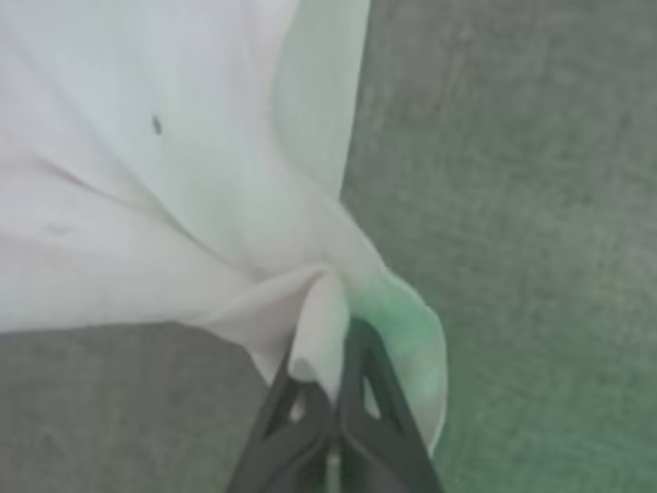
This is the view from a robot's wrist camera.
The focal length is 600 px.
Which is farther out, the point at [517, 10] or the point at [140, 435]? The point at [140, 435] sits farther back.
Estimate how far from the lens the point at [641, 87] is. (in metres) I'd say 0.089 m.
Say the depth of the point at [478, 416]. (in metres) 0.096 m, roughly.
Distance from camera to the point at [443, 236]: does it exceed 0.23 m? Yes or no? No
depth of the point at [179, 121]
(in metres) 0.103 m from the camera.
